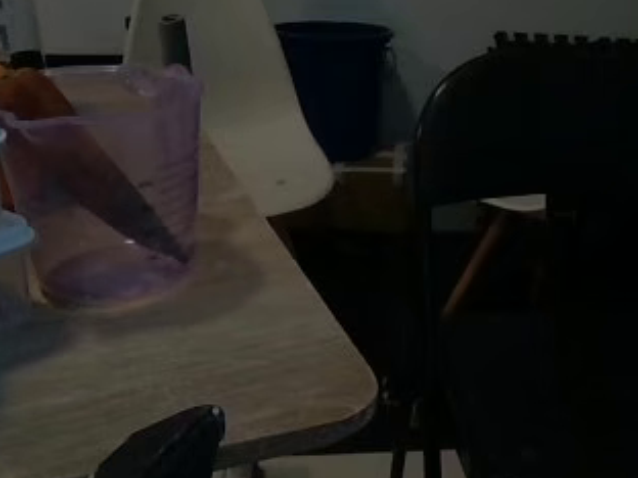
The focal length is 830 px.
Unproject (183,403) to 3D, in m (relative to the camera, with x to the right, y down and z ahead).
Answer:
(-0.056, 0.068, 0.348)

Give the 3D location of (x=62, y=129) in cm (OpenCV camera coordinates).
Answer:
(-11.1, -4.7, 37.8)

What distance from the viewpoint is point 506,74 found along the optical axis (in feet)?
3.086

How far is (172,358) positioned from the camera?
0.381 m

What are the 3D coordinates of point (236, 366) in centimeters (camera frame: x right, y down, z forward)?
(-3.6, 5.7, 37.4)

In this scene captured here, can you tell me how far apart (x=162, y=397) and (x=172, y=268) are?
3.87 inches

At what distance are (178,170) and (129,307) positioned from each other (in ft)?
0.241

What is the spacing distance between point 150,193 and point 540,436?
56.1cm

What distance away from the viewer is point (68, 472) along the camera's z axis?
30.9 centimetres

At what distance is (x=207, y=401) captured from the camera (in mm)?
349

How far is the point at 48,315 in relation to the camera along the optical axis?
422mm

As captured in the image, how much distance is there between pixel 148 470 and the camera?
88 millimetres

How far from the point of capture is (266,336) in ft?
1.309

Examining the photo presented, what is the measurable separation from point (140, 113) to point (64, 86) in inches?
3.92

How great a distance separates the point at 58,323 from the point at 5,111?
0.102 metres

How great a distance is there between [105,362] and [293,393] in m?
0.089

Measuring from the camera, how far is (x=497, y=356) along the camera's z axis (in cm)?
96.1

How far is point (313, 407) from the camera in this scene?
341 mm
